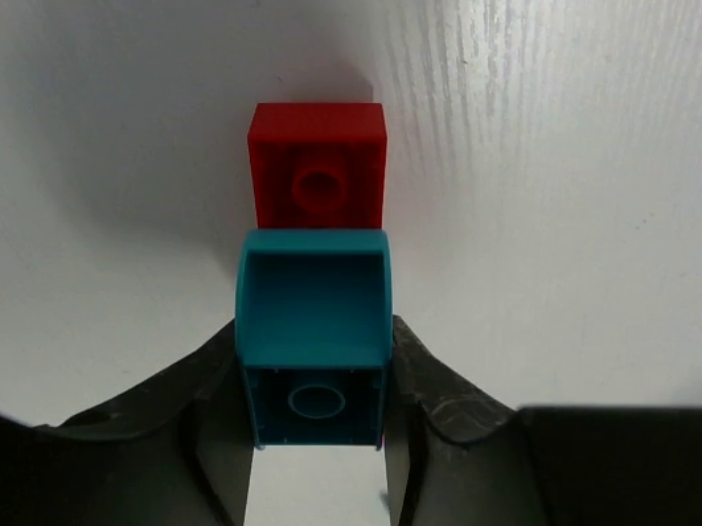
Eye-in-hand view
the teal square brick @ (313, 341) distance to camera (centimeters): 11.3
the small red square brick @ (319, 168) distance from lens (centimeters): 11.8
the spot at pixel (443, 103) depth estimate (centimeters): 13.7
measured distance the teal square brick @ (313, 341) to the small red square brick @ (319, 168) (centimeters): 3.9
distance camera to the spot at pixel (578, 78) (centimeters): 13.4
